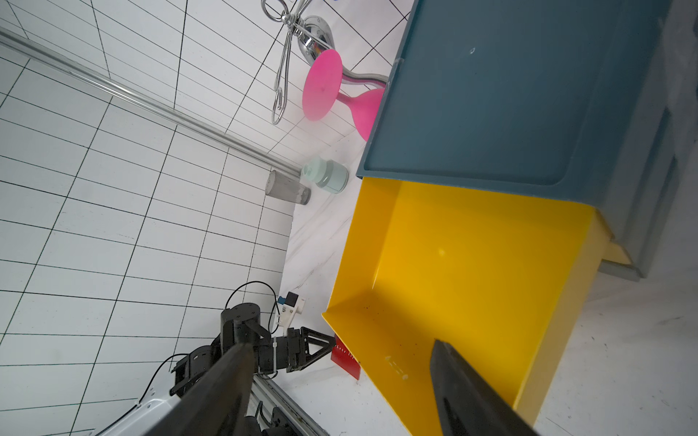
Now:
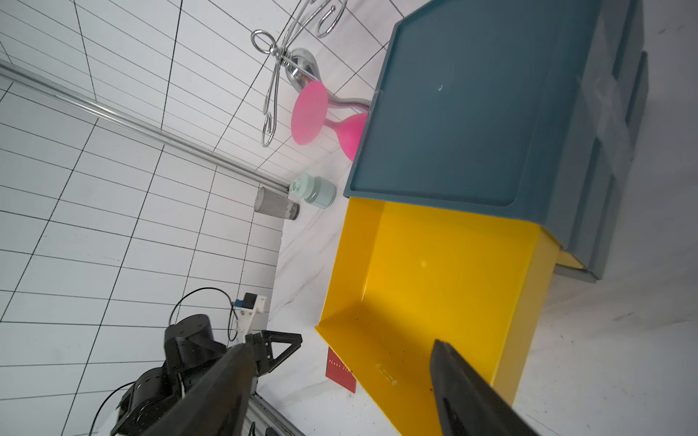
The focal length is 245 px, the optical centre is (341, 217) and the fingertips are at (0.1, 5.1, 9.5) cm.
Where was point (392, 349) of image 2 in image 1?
[402, 341]
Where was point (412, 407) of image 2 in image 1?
[423, 404]
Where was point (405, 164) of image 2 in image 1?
[427, 139]
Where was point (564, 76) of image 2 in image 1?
[638, 26]
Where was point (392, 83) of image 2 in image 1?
[414, 50]
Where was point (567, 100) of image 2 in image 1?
[641, 52]
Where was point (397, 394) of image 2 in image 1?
[407, 389]
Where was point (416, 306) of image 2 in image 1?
[431, 297]
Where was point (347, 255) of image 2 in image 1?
[358, 240]
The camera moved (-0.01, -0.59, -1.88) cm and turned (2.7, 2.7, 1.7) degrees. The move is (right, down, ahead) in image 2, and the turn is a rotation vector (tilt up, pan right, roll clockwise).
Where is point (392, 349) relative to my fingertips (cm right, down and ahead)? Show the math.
Same point in image 1: (402, 341)
Lens distortion: small
Without the rotation = (402, 341) rotated by (-2.7, -2.7, -1.7) degrees = (395, 353)
Disparity in y = 353 - 349 = 4 px, too small to triangulate
Depth ≈ 27.3 cm
Right of the camera ≈ 5.7 cm
Down from the camera ≈ 13.8 cm
Offset = (right, down, depth) - fingertips = (5.7, 13.8, 27.3) - (0.1, 5.1, 9.5) = (5.6, 8.7, 17.8) cm
Would closing now pinch that exact spot? no
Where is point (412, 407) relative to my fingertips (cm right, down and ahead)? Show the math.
Same point in image 1: (423, 404)
Lens distortion: small, but non-square pixels can throw off triangulation
Depth ≈ 20.6 cm
Right of the camera ≈ 6.0 cm
Down from the camera ≈ 14.9 cm
Offset = (right, down, depth) - fingertips = (6.0, 14.9, 20.6) - (0.1, 5.1, 9.5) = (5.9, 9.8, 11.1) cm
Would closing now pinch that exact spot? no
